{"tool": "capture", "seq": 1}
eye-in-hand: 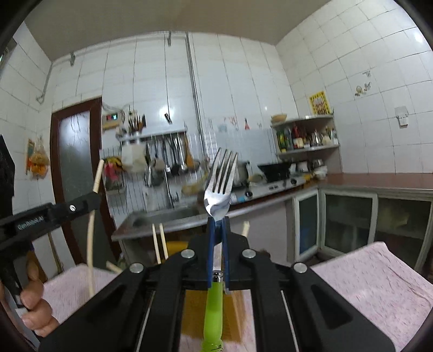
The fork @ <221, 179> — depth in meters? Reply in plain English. The distance from the camera to the fork @ <221, 179> comes out to 0.15 metres.
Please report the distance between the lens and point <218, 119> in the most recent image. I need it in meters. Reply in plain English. Along the camera's viewing axis, point <218, 119> in the most recent image is 1.55 metres out.
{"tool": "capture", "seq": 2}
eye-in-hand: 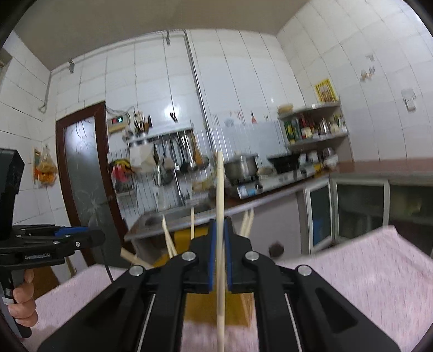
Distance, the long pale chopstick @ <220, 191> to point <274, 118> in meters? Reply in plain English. A string stretched from the long pale chopstick @ <220, 191> to point <274, 118> would measure 1.81 metres.
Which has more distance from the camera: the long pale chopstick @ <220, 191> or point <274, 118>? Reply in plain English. Of point <274, 118> and the long pale chopstick @ <220, 191>, the one sitting further away is point <274, 118>.
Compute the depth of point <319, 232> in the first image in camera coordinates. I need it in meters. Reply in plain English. Seen from the camera, point <319, 232> in the first image lies at a depth of 1.23 metres.
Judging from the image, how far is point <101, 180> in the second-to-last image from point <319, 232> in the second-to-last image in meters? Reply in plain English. The vector from point <101, 180> in the second-to-last image to point <319, 232> in the second-to-last image has a length of 1.98 metres.
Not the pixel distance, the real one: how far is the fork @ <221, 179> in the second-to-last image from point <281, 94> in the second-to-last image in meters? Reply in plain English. Measured in 3D, the distance from the fork @ <221, 179> in the second-to-last image to point <281, 94> in the second-to-last image is 2.15 metres.
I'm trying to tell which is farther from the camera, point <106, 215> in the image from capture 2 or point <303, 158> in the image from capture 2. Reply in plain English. Of point <106, 215> in the image from capture 2 and point <303, 158> in the image from capture 2, the one sitting further away is point <303, 158> in the image from capture 2.
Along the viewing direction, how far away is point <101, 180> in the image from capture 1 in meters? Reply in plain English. From where the picture was taken, point <101, 180> in the image from capture 1 is about 1.21 metres away.
